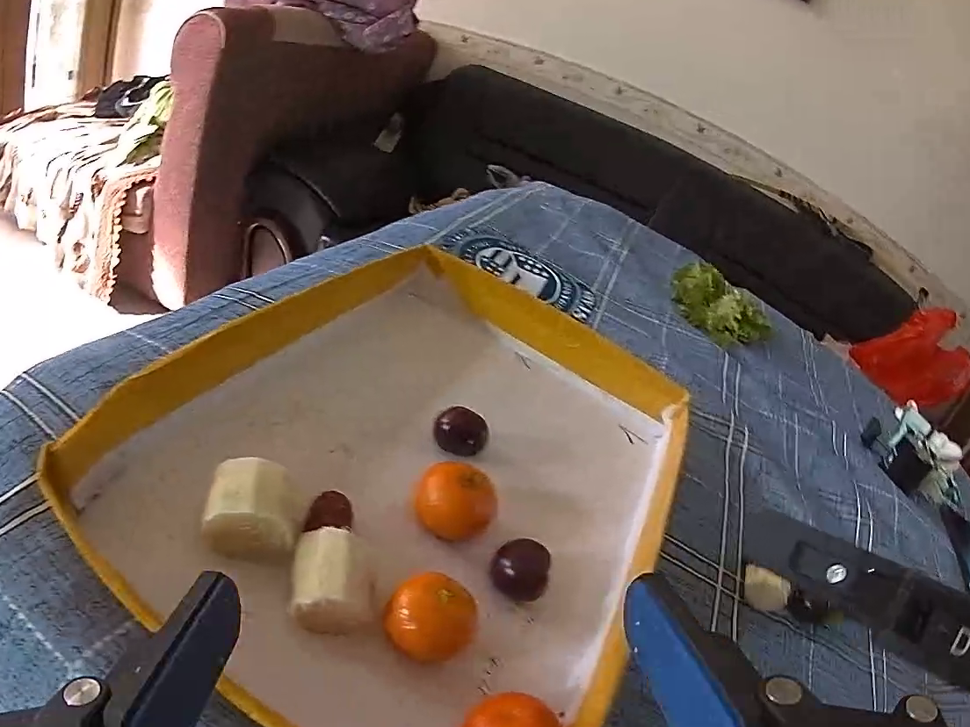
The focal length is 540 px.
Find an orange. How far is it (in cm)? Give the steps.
Pixel: (452, 501)
Opposite edges: (420, 478), (489, 523)
Span in pixels = sqrt((489 - 420)^2 + (523 - 478)^2) = 82 px
Physical span ≈ 3.7 cm
Distance = focal length * physical span / span in pixels = 540 * 3.7 / 82 = 24.4 cm
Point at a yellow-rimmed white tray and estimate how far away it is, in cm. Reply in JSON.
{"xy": [330, 382], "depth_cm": 30.1}
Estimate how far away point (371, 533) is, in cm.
23.8
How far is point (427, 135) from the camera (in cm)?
153.5
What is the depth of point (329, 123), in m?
1.358
